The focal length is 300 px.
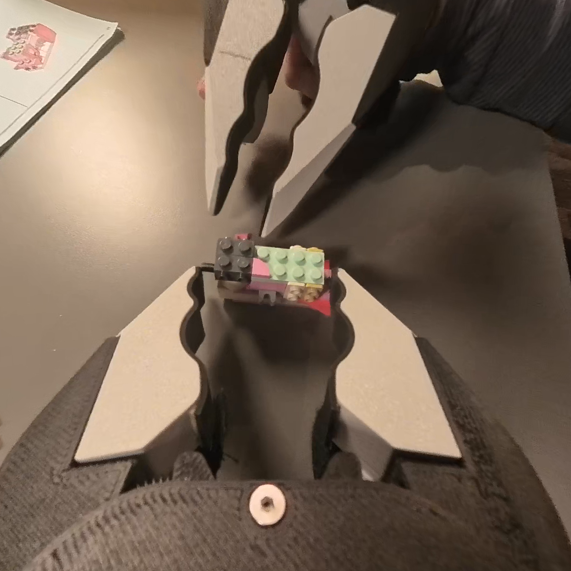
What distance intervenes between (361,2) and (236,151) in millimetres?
79

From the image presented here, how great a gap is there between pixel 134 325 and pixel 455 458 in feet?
0.305

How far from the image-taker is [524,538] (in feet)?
0.162

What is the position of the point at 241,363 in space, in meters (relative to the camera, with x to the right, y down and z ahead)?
(-0.022, 0.039, 0.145)

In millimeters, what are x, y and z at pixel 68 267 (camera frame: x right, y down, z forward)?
(-113, -9, 151)

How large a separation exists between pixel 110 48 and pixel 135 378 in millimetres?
258

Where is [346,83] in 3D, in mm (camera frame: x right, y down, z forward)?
(25, -84, 133)

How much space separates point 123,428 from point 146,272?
10.9cm

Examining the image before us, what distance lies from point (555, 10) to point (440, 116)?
0.077 m

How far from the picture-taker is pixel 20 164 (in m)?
0.171

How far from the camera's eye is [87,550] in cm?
4.1

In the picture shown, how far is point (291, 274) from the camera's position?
13.2 centimetres

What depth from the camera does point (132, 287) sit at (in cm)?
15.2

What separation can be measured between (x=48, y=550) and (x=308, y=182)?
0.474 feet

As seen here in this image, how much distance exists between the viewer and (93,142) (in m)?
0.185

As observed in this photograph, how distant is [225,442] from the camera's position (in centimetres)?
13.0

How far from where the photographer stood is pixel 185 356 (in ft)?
0.269

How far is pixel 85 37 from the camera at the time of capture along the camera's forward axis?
217 millimetres
